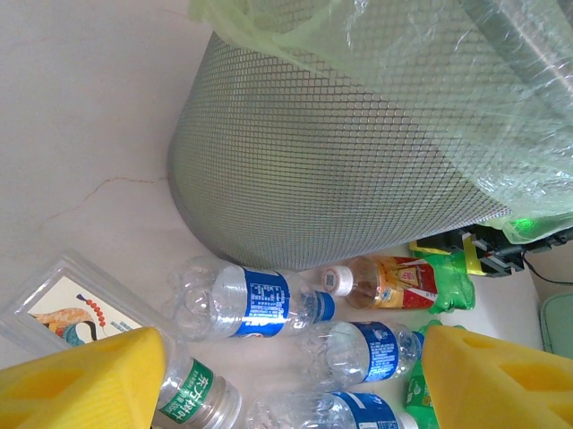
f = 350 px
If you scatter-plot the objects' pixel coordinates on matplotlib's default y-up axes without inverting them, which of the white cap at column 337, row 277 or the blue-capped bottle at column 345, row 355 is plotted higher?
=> the blue-capped bottle
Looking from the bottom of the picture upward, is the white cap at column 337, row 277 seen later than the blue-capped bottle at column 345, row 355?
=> yes
